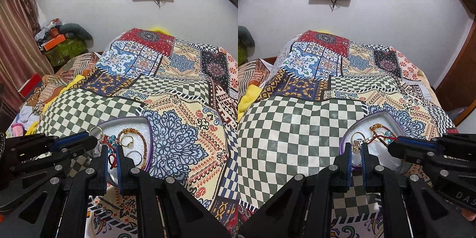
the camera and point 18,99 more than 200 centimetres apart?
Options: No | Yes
No
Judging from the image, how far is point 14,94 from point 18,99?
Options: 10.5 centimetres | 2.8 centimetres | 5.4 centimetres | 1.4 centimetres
10.5 centimetres
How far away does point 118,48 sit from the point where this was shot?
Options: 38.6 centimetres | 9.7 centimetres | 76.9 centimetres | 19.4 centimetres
38.6 centimetres
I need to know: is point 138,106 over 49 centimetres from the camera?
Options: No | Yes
No
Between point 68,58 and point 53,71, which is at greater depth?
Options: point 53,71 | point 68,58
point 53,71
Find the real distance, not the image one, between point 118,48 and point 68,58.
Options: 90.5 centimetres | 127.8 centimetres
90.5 centimetres
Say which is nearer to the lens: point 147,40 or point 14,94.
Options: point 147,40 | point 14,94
point 147,40
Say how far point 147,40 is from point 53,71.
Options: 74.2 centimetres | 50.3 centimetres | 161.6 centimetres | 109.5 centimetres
161.6 centimetres
